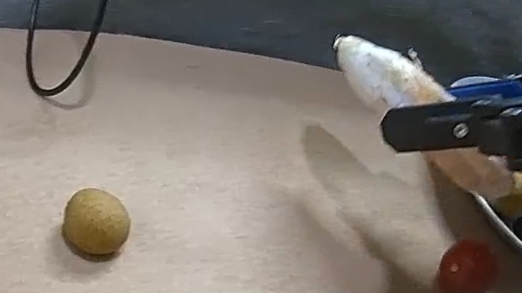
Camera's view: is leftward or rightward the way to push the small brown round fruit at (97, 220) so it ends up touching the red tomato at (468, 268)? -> Rightward.
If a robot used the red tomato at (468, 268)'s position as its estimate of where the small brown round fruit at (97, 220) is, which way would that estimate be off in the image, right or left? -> Right.
